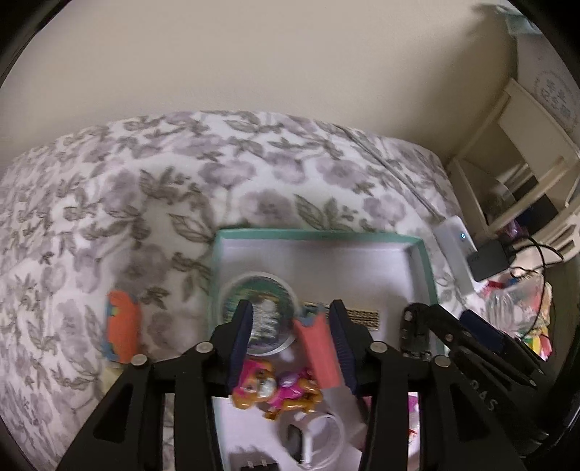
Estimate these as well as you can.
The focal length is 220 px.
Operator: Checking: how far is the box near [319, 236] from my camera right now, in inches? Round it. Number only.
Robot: 9
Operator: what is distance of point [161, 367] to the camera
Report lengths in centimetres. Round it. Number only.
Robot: 6
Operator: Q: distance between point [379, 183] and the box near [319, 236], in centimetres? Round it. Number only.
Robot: 15
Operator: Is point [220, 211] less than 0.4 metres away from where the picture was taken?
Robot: yes
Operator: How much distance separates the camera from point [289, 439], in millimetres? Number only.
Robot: 147
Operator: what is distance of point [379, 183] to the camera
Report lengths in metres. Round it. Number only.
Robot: 0.30
